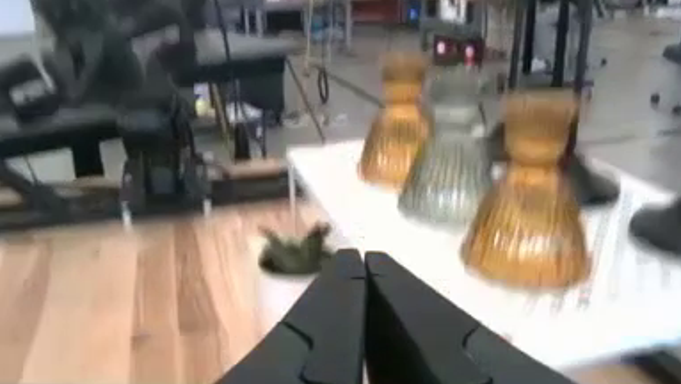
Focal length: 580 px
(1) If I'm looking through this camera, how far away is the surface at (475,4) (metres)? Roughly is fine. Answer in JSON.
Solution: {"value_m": 4.66}
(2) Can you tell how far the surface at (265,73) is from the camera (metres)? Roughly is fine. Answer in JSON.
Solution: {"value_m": 1.22}
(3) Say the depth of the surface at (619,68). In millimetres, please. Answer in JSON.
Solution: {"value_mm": 5219}
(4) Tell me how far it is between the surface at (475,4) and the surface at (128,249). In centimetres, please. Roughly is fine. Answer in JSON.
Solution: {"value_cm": 449}
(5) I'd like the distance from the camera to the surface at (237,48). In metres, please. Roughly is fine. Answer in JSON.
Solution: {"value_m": 1.19}
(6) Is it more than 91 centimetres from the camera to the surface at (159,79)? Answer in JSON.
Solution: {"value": false}
